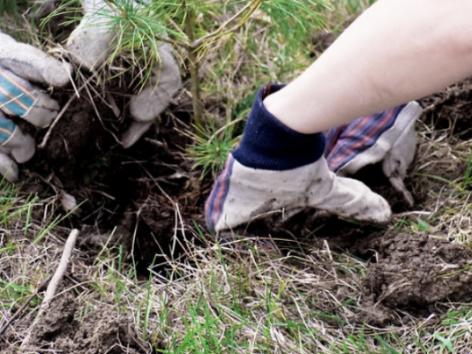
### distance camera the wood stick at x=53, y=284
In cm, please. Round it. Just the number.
108

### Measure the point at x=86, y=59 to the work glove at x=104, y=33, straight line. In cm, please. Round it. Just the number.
4

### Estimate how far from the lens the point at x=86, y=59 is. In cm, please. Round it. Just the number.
117

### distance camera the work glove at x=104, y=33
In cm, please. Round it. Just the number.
116

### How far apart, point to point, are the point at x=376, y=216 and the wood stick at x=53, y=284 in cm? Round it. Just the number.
34

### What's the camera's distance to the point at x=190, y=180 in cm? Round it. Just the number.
124

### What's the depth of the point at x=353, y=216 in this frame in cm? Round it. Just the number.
115

